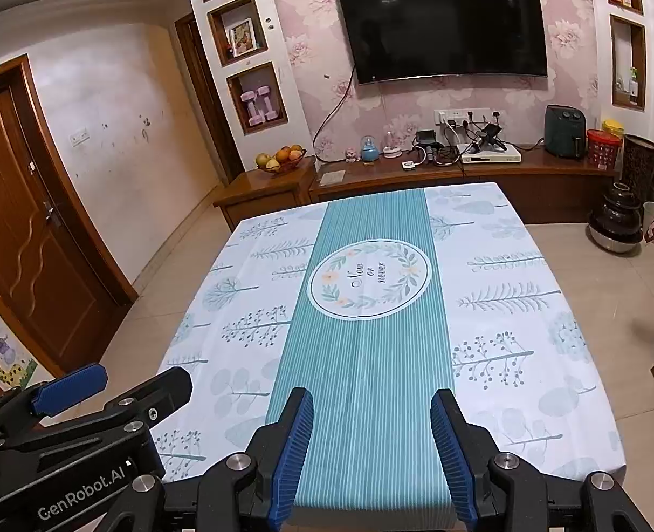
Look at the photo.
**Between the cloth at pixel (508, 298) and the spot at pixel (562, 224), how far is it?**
About 1.779 meters, straight-line.

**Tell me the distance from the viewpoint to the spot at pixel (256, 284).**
It's roughly 0.647 meters from the lens.

